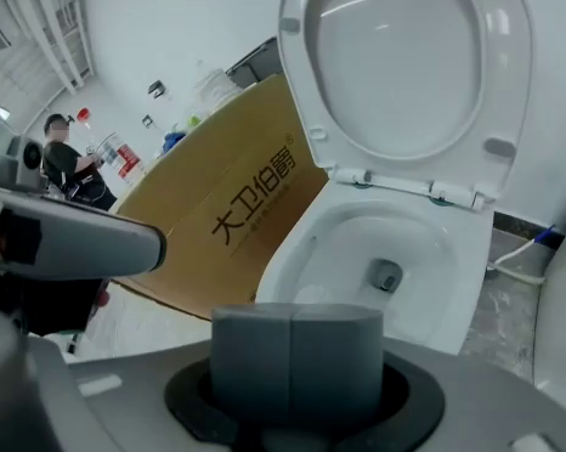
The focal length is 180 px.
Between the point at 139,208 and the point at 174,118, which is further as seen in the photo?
the point at 174,118

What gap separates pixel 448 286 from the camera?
0.629 feet

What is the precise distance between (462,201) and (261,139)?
483mm

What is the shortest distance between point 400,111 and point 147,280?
58.8 cm

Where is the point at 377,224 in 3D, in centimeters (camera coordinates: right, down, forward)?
(20.8, -0.7, 37.2)

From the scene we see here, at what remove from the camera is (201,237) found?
1.468ft

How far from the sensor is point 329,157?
0.365 meters

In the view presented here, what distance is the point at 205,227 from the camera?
450 mm

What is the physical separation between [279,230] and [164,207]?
1.145ft

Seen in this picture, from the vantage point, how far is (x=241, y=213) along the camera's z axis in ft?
1.664

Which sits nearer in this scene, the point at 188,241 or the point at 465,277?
the point at 465,277

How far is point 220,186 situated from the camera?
0.451 metres

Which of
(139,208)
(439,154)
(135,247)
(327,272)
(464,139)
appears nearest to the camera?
(135,247)

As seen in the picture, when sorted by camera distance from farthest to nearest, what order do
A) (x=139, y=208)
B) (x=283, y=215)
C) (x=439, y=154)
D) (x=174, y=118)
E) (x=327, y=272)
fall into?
1. (x=174, y=118)
2. (x=283, y=215)
3. (x=327, y=272)
4. (x=139, y=208)
5. (x=439, y=154)

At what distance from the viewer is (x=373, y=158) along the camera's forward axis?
298mm

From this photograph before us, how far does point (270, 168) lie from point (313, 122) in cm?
23.2

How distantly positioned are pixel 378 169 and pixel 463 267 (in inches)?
8.83

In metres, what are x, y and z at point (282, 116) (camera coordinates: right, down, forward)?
(-0.008, -0.327, 0.508)

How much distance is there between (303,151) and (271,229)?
28.0cm

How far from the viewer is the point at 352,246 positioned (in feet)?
1.400

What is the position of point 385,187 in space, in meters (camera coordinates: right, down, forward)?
(0.204, -0.080, 0.330)

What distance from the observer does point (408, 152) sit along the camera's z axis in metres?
0.244

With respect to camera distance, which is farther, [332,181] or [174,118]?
[174,118]
